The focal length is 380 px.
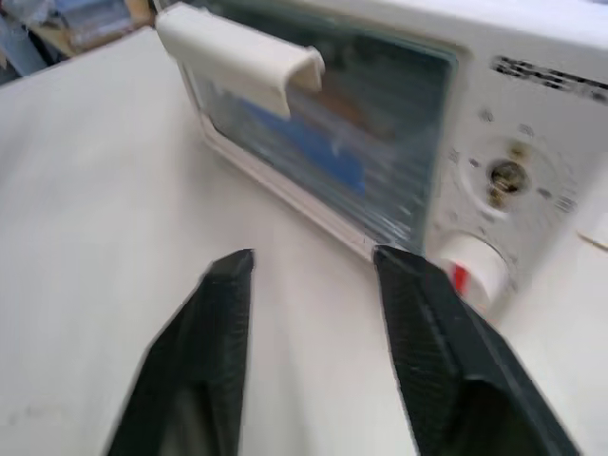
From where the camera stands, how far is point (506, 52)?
0.128 m

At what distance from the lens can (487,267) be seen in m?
0.181

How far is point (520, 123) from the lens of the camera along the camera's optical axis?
0.459ft

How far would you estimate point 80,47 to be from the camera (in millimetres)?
944

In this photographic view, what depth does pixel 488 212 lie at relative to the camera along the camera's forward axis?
17.6cm

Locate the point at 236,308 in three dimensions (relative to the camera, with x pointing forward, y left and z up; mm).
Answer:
(75, 13, -16)

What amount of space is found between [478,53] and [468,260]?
0.308 ft

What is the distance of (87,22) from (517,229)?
1.120 metres

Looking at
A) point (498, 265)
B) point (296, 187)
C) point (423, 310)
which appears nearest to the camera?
point (423, 310)

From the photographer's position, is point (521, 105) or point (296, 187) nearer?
point (521, 105)

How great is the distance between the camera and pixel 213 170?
1.258 ft

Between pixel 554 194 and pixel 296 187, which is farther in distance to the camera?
pixel 296 187

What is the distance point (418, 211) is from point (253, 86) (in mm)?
113

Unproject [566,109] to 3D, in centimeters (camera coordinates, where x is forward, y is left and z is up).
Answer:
(12.4, -9.0, 4.0)

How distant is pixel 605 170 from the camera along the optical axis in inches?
4.96

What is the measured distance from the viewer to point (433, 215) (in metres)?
0.203

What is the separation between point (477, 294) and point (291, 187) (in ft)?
0.557
